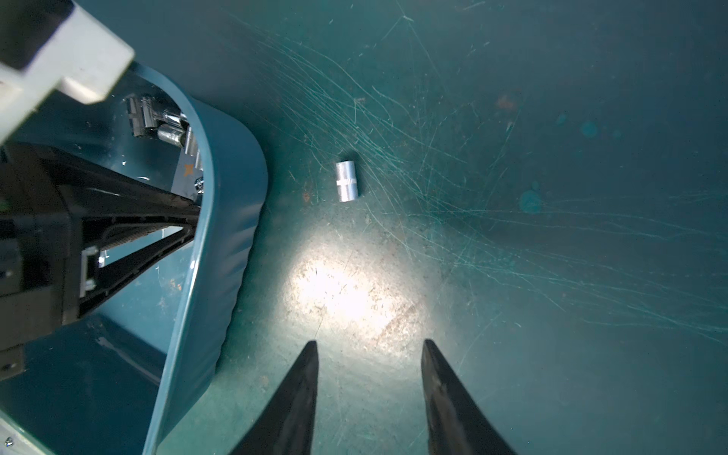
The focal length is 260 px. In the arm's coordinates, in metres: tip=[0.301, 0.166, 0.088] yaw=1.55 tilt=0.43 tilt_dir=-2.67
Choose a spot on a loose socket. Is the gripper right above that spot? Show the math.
Loose socket: pixel (346, 187)
Where the gripper would land: (388, 292)
Error right in the picture ≈ -0.025 m
Error up in the picture ≈ 0.063 m
Picture right, in the arm's axes = (cos(yaw), sin(yaw)) = (cos(1.55), sin(1.55)) = (0.021, 1.000)
Picture up, in the arm's axes = (-sin(yaw), cos(yaw)) = (-1.000, 0.021)
Move = error right × picture right + error up × picture up = -0.025 × (0.021, 1.000) + 0.063 × (-1.000, 0.021) = (-0.064, -0.024) m
Target = tip + move = (0.301, 0.166) + (-0.064, -0.024) = (0.237, 0.142) m
Distance to move = √((-0.064)² + (-0.024)²) = 0.068 m
Lined up (within 0.02 m)? 0.068 ≥ 0.02, so no
